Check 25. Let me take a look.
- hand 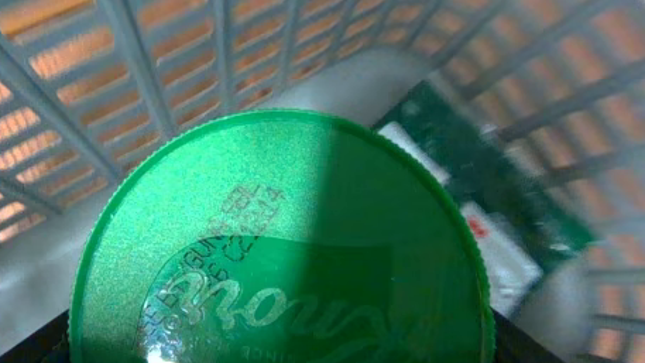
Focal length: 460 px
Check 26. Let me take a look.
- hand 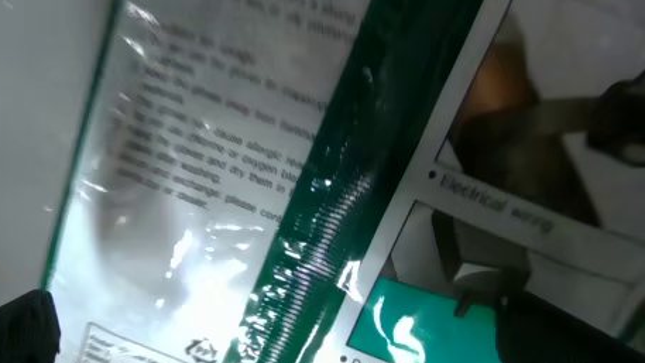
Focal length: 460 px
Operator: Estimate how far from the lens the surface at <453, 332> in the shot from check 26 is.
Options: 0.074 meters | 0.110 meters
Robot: 0.110 meters
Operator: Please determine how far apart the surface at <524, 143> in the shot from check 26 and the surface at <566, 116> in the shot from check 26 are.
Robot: 0.010 meters.
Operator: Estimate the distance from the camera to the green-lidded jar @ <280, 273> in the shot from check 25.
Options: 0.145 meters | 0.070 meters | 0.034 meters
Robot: 0.070 meters
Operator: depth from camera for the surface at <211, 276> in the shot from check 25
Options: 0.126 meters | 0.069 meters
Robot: 0.069 meters
